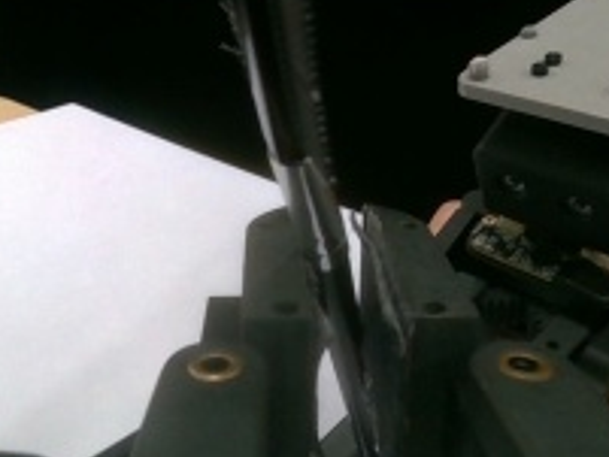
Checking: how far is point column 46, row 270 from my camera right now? 371 mm
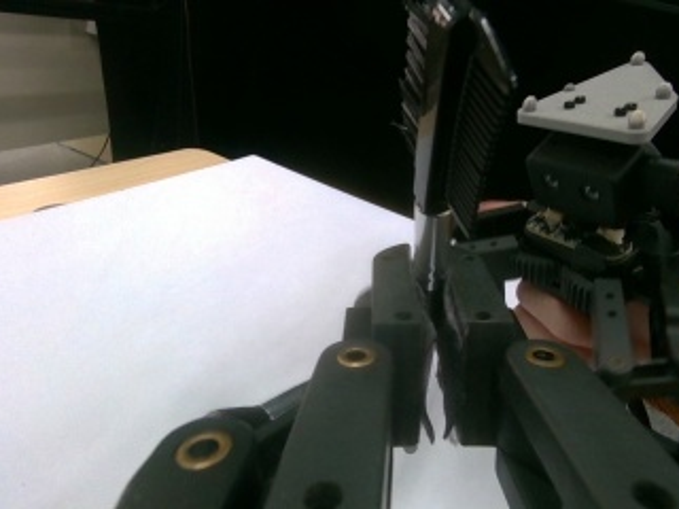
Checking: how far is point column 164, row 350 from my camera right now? 301 mm
